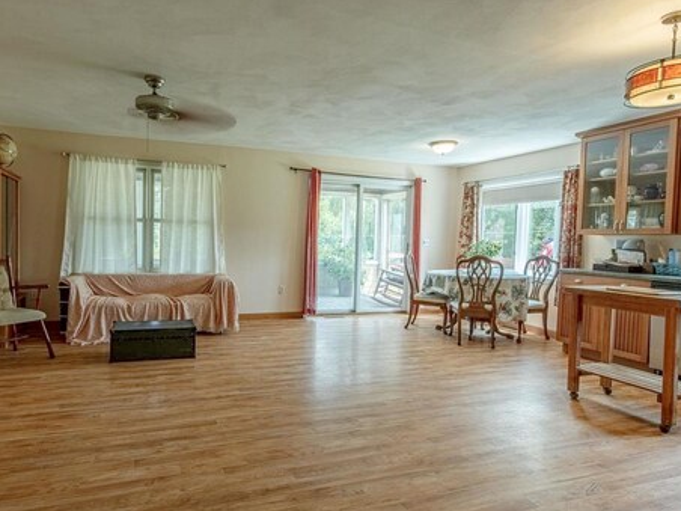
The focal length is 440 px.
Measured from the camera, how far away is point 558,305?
5172 millimetres

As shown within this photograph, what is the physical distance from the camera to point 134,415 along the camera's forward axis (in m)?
2.73

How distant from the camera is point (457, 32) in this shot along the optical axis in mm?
2681

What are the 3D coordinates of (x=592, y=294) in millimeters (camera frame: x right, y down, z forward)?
(1833, 292, 3533)

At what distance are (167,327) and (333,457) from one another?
2.33 m

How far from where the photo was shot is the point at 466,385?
375 centimetres

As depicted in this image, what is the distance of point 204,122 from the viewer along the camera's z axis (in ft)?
12.0

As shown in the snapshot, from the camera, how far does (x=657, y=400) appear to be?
11.8 ft

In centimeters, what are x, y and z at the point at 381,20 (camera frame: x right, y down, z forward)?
(21, -130, 251)

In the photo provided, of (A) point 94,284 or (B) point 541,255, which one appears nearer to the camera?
(A) point 94,284

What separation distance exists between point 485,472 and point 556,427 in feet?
2.98

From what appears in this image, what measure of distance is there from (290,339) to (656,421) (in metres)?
3.24

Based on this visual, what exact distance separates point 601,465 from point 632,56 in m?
2.50

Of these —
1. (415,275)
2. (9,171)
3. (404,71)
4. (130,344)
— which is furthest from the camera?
(415,275)

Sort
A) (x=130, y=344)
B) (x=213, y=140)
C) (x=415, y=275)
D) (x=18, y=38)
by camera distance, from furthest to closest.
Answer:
1. (x=415, y=275)
2. (x=213, y=140)
3. (x=130, y=344)
4. (x=18, y=38)

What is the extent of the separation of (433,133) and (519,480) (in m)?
3.81

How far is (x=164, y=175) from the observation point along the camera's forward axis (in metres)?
5.50

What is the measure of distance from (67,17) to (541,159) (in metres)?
5.60

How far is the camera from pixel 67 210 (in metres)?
5.02

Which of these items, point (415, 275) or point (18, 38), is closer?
point (18, 38)

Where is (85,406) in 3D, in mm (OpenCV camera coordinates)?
(-1734, 1022, 2814)

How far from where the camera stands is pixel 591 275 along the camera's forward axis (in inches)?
188

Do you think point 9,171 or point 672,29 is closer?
point 672,29
